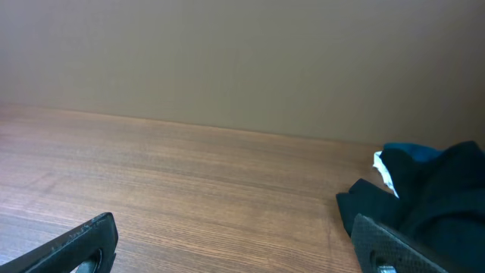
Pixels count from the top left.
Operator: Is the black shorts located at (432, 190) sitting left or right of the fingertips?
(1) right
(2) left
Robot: (1) right
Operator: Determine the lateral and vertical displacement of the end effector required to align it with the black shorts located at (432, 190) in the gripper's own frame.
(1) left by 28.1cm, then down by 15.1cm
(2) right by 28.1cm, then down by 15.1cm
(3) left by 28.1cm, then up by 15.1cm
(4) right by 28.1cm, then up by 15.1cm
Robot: (2) right by 28.1cm, then down by 15.1cm
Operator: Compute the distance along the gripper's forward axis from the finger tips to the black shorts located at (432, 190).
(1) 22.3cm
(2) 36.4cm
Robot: (1) 22.3cm
